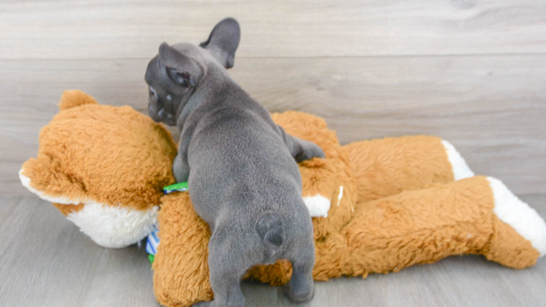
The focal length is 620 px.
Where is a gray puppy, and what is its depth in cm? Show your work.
Location: (233, 168)
Edge pixels: (186, 43), (293, 301)
Span in pixels = sqrt((293 - 186)**2 + (301 - 43)**2) = 279 px
Actual span ~ 29.0 cm
Depth = focal length * actual span / span in pixels = 620 * 29.0 / 279 = 64.4 cm
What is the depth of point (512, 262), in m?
0.747
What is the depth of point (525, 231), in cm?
73.1
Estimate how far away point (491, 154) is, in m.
0.874
